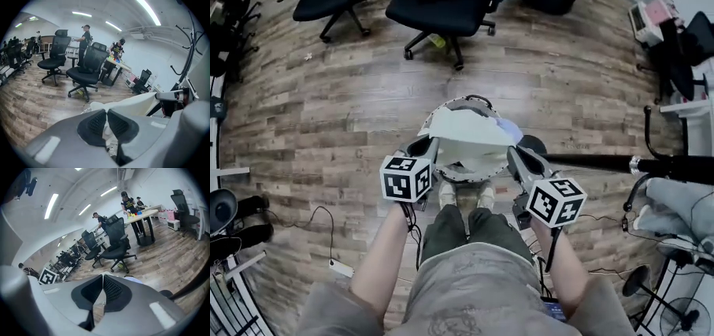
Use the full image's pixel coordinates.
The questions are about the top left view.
the camera and pixel (81, 89) less than 2 meters apart? (Y/N)
Answer:
Y.
Between pixel (139, 85) and pixel (69, 97), which is nearer the lens?
Answer:
pixel (69, 97)
pixel (93, 67) vs pixel (139, 55), which is further away
Answer:
pixel (139, 55)
From the camera, how far is pixel (133, 79), in metres? Number only.
Answer:
2.035
In three-dimensional space, how far apart are pixel (69, 97) and pixel (91, 69), in metres? Number only.
Answer:
0.725
